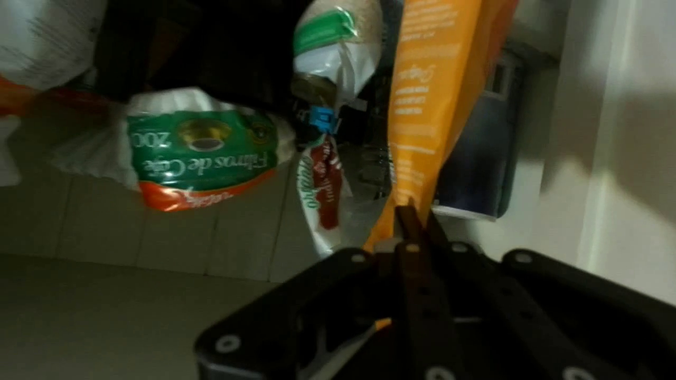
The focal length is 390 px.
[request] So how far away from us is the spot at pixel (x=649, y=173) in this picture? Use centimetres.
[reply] ~19.8 centimetres
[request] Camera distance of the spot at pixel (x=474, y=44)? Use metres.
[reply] ~0.144 metres
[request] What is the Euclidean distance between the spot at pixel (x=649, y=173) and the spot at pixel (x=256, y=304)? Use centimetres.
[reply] ~20.8 centimetres
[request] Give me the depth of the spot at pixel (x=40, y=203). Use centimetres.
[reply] ~42.7 centimetres
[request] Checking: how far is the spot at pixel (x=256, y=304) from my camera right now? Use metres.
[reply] ~0.099 metres
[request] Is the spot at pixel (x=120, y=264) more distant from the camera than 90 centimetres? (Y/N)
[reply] N
